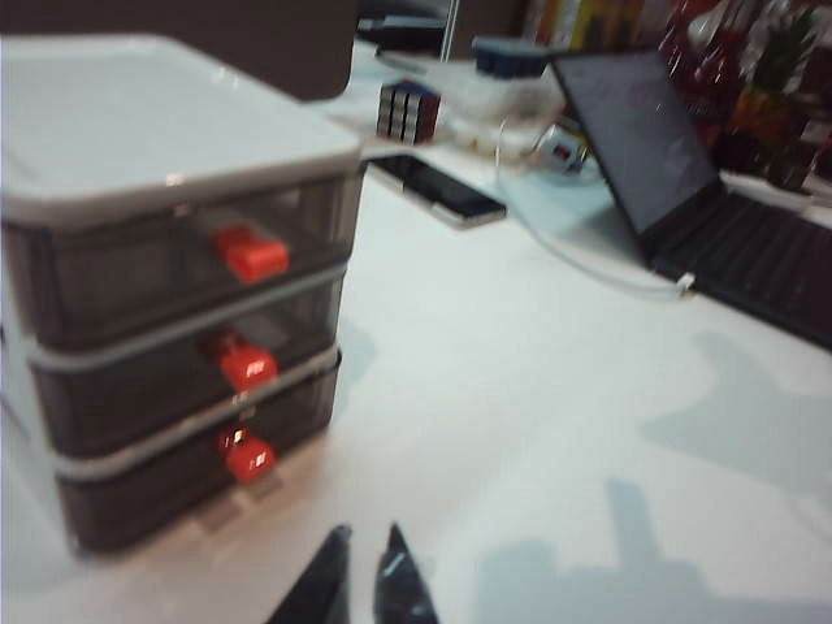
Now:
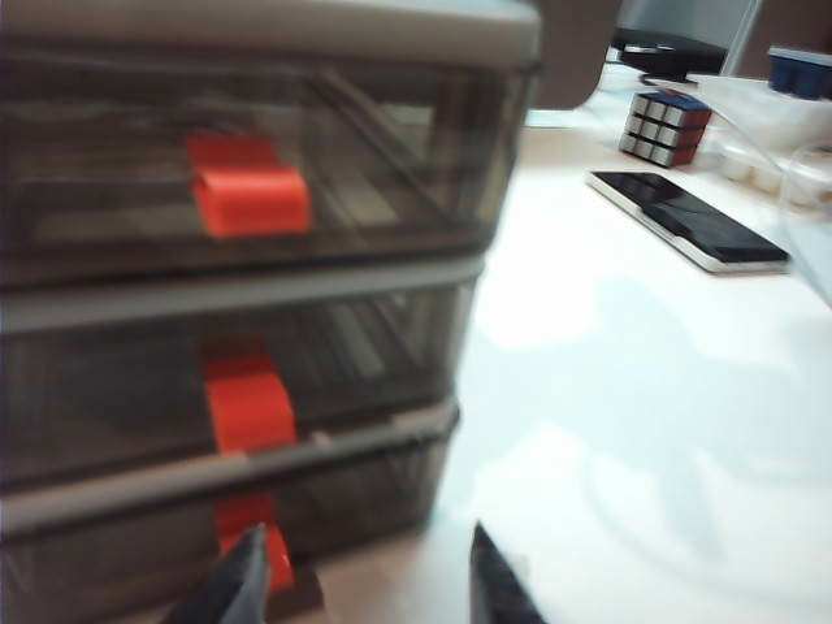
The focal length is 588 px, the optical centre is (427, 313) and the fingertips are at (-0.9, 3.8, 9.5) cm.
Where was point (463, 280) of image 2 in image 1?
[337, 275]
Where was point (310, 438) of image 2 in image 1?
[268, 382]
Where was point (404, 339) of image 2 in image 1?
[297, 315]
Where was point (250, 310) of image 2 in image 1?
[243, 314]
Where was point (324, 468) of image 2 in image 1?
[276, 398]
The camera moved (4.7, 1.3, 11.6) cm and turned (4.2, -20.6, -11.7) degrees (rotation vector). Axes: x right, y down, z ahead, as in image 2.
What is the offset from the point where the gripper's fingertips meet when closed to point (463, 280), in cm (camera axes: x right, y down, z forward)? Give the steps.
Match in image 1: (337, 275)
Lens distortion: small
With the camera's turn undone = (337, 275) rotated by (-4.2, 20.6, 11.7) degrees = (555, 322)
Disparity in x = 555 - 463 = 92 px
Pixels from centre = 555 - 427 = 128 px
Depth = (focal length * move right - pixels from centre * move ahead) / disparity = (588 * 4.7 - 128 * 11.6) / 92 = (2763.6 - 1484.8) / 92 = 1278.8 / 92 = 13.9 cm
Right of the camera = (x - centre x) * depth / focal length = (463 - 427) * 13.9 / 588 = 0.9 cm
Down from the camera = (y - centre y) * depth / focal length = (280 - 313) * 13.9 / 588 = -0.8 cm
Offset = (right, down, depth) - fingertips = (0.9, -0.8, 13.9) - (-0.9, 3.8, 9.5) = (1.8, -4.6, 4.4) cm
Would the fingertips close on that exact spot? no
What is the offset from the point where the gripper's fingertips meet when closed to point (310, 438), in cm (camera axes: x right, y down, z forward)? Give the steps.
Match in image 1: (268, 382)
Lens distortion: small
With the camera's turn undone = (268, 382) rotated by (-4.2, 20.6, 11.7) degrees = (467, 412)
Disparity in x = 467 - 310 = 157 px
Pixels from centre = 467 - 427 = 40 px
Depth = (focal length * move right - pixels from centre * move ahead) / disparity = (588 * 4.7 - 40 * 11.6) / 157 = (2763.6 - 464) / 157 = 2299.6 / 157 = 14.6 cm
Right of the camera = (x - centre x) * depth / focal length = (310 - 427) * 14.6 / 588 = -2.9 cm
Down from the camera = (y - centre y) * depth / focal length = (438 - 313) * 14.6 / 588 = 3.1 cm
Offset = (right, down, depth) - fingertips = (-2.9, 3.1, 14.6) - (-0.9, 3.8, 9.5) = (-2.0, -0.7, 5.1) cm
Would the fingertips close on that exact spot? no
